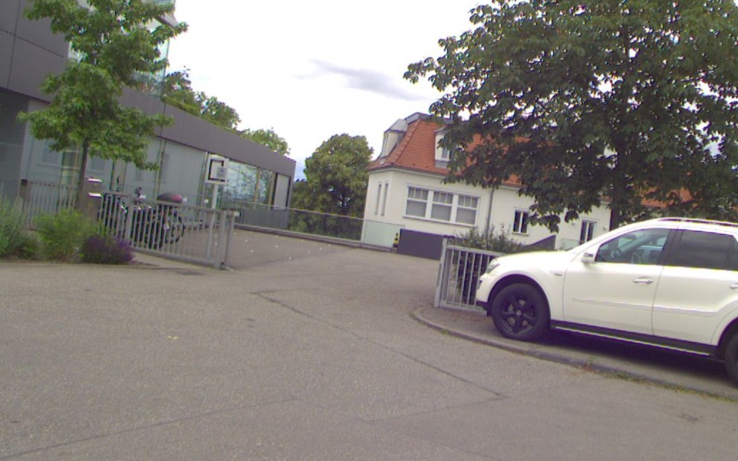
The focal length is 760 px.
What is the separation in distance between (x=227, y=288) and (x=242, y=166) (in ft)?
81.6

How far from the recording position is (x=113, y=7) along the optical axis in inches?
501

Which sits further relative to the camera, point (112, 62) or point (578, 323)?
point (112, 62)

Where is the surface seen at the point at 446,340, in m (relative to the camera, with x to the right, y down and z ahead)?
(0.98, 1.31, 9.40)

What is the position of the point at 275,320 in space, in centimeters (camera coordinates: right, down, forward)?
(-113, 105, 941)

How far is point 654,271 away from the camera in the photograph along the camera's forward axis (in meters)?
8.77

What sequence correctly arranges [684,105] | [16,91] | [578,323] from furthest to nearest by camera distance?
[16,91], [684,105], [578,323]

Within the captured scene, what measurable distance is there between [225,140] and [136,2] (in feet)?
62.2

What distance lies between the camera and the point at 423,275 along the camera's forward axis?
20.3 metres

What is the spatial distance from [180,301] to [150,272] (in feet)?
10.7

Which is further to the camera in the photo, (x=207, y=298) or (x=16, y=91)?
(x=16, y=91)

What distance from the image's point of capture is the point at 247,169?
124ft

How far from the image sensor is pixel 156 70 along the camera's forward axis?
1413 cm

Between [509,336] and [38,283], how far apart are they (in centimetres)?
587

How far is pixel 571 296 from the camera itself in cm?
931

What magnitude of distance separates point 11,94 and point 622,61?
42.3 feet

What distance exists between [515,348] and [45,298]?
5.32 meters

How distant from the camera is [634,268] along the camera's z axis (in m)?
8.92

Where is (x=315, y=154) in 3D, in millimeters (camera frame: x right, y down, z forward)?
(-4904, -6957, 72040)

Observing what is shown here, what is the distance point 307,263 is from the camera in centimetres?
2023

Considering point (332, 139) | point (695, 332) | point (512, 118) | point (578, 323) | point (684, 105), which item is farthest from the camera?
point (332, 139)

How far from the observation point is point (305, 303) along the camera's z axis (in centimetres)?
1148

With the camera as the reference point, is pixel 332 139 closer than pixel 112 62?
No
